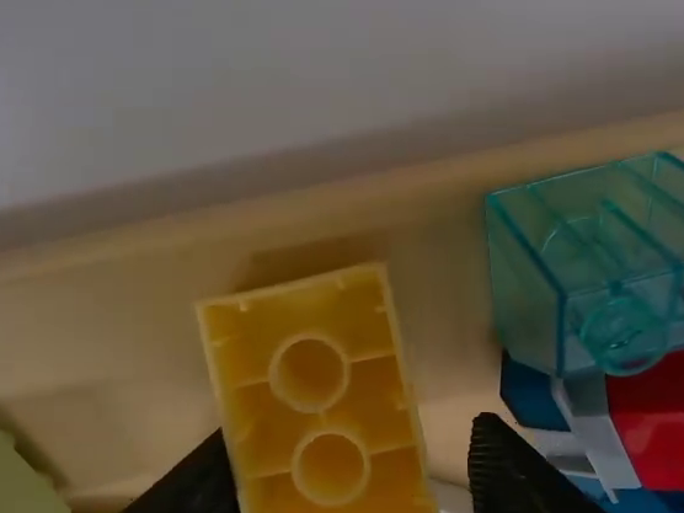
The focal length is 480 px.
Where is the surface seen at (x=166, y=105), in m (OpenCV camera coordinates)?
(-0.027, -0.023, 0.075)

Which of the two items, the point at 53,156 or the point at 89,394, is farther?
the point at 89,394

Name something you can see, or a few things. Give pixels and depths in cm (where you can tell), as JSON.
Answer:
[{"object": "yellow brick", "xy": [314, 431], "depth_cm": 7.9}, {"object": "clear teal brick", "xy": [614, 258]}]

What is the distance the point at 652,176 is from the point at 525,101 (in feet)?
0.079

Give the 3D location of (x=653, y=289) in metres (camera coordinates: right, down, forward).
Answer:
(0.041, 0.004, 0.061)

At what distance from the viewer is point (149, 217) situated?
84mm

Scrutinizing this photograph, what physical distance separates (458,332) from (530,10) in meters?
0.060

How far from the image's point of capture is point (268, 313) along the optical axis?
0.082 metres

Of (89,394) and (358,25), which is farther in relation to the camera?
(89,394)

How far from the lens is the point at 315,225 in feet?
0.274

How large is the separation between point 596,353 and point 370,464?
0.040 meters

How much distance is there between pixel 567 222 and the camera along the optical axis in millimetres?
72

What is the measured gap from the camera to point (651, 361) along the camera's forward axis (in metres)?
0.065

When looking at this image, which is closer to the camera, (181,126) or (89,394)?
(181,126)

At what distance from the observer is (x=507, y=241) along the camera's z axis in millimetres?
77

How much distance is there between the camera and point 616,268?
0.063m

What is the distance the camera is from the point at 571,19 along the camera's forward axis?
0.237ft
